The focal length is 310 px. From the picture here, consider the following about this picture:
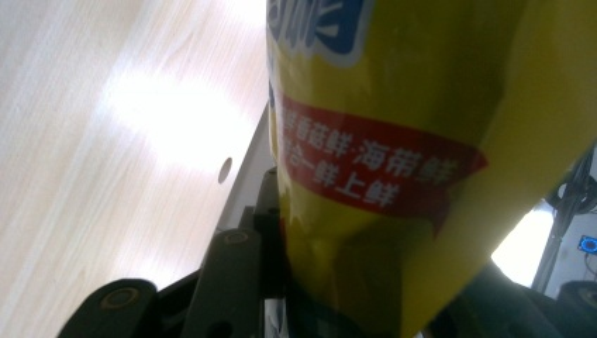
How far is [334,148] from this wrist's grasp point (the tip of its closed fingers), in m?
0.059

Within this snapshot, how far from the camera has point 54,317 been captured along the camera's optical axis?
0.772ft

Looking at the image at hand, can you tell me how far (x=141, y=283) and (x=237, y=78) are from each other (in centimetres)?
40.3

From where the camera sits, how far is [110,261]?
0.283 metres

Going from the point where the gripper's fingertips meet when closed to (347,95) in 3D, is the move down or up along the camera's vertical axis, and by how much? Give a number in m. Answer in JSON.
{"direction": "up", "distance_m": 0.021}

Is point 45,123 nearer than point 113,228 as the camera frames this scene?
Yes

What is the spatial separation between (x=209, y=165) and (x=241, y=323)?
0.409m

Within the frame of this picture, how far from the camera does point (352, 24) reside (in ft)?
0.154

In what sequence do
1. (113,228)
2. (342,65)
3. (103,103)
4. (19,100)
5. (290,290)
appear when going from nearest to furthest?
(342,65)
(290,290)
(19,100)
(103,103)
(113,228)

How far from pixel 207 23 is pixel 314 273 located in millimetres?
311

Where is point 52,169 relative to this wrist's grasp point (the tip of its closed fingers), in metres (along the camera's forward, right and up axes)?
(0.077, -0.162, 0.008)

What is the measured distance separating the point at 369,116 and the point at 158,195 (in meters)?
0.328

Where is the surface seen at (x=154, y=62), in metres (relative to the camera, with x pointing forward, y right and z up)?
(0.250, -0.118, 0.088)

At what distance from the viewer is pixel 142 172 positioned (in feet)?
0.945

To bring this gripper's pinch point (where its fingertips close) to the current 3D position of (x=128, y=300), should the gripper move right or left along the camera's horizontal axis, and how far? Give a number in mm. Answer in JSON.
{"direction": "left", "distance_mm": 42}

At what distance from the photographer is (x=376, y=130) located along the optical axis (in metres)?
0.050

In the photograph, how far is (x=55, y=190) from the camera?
197 mm

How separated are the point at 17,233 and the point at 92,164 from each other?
6.0cm

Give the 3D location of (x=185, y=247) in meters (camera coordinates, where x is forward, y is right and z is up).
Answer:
(0.463, -0.170, -0.117)

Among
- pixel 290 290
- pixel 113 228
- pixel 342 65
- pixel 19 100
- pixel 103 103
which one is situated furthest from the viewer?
pixel 113 228

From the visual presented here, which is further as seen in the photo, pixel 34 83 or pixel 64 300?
pixel 64 300

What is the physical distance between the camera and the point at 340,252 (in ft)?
0.197

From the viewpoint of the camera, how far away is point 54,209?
200 millimetres

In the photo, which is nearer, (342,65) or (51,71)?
(342,65)

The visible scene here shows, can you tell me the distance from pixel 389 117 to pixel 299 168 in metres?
0.020

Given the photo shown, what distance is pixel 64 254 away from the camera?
0.223 m

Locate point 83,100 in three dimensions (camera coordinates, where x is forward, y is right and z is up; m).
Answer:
(0.195, -0.137, 0.045)
